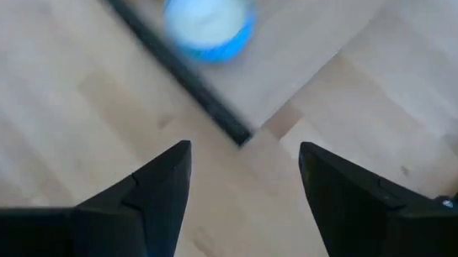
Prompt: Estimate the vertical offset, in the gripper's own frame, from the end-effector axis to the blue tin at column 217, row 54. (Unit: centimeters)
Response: The blue tin is 2.4 centimetres up.

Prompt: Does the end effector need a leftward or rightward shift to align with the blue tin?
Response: It's left for the blue tin.

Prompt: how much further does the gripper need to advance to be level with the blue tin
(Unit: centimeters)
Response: Looks like 9.2 centimetres.

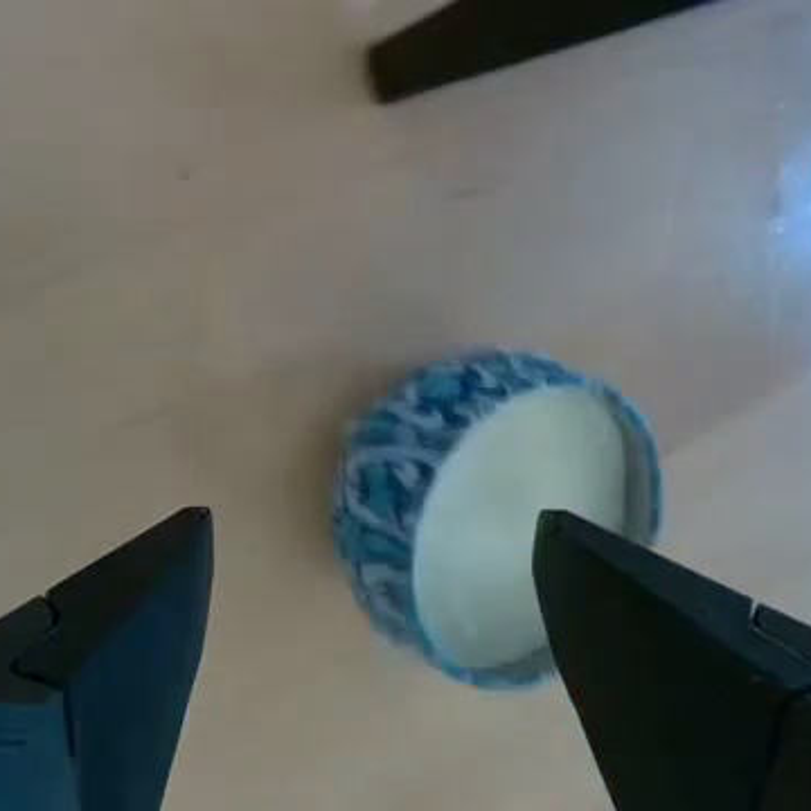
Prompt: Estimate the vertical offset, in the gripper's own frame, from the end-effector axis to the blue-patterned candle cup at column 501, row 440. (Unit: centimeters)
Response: The blue-patterned candle cup is 0.7 centimetres up.

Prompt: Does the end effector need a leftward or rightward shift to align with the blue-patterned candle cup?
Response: It's right for the blue-patterned candle cup.

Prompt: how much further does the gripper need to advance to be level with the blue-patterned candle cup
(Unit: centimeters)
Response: Looks like 2.3 centimetres.

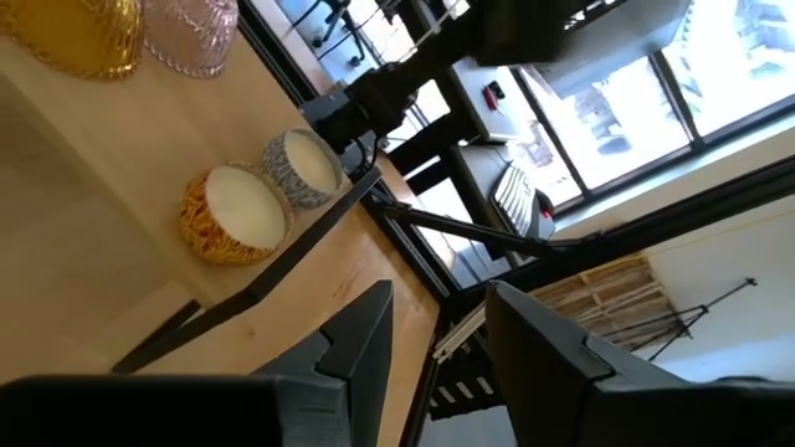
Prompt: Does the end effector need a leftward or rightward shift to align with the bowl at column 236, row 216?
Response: It's left for the bowl at column 236, row 216.

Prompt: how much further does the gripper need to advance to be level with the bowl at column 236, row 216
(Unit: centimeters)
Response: Looks like 11.8 centimetres.

